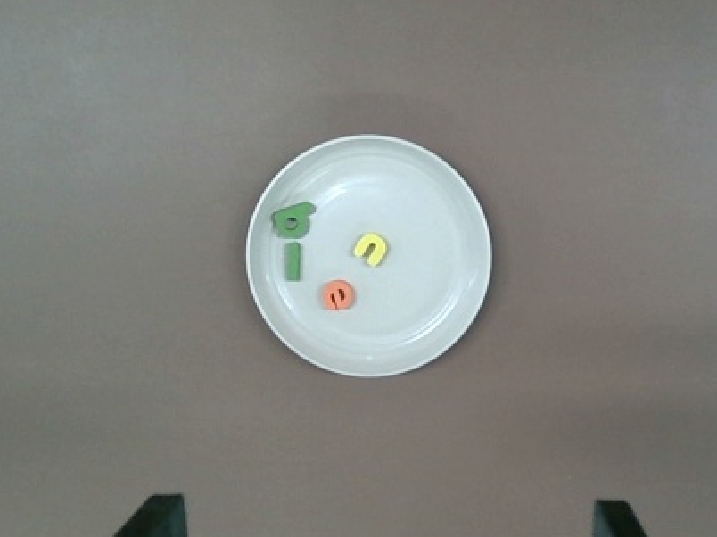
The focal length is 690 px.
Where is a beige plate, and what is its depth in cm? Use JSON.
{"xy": [428, 300], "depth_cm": 58.5}
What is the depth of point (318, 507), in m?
0.611
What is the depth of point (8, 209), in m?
0.571
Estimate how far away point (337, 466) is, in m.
0.607
